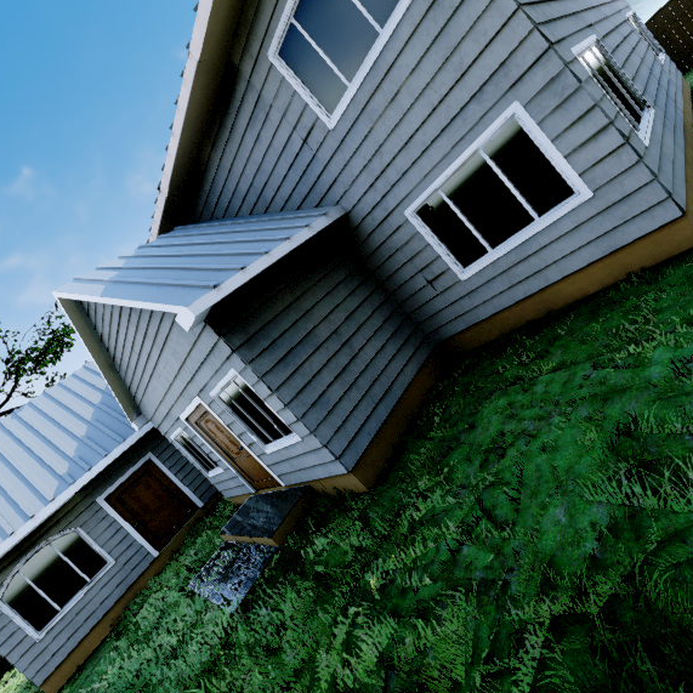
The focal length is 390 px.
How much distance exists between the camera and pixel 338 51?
16.7 feet

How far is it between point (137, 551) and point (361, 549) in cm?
863

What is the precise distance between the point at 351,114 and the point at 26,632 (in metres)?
12.7

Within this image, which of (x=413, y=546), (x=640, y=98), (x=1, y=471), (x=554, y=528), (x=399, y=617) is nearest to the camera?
(x=554, y=528)

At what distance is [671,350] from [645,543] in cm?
190

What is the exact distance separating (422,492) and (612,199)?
3.94 metres

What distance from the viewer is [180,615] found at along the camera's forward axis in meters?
6.83

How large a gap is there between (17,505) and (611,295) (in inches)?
516

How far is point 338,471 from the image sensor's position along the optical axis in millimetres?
5449

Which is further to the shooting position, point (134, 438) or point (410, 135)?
point (134, 438)

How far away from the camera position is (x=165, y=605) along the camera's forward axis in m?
7.89

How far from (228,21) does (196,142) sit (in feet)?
7.27

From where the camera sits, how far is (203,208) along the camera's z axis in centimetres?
839

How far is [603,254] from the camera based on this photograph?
4835 millimetres

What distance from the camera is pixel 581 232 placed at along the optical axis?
190 inches

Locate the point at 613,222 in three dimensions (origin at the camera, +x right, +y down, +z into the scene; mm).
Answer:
(3098, -1442, 4587)

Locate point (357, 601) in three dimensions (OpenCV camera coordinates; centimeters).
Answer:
(11, 258, 397)

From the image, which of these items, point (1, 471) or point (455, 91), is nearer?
point (455, 91)

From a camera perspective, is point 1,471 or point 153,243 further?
point 1,471

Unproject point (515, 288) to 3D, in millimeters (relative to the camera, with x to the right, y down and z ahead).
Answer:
(2444, -850, 5705)

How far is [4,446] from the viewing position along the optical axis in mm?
11134

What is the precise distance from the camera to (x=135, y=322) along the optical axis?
6.33 m

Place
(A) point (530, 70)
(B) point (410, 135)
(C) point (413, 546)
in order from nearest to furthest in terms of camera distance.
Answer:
(C) point (413, 546), (A) point (530, 70), (B) point (410, 135)
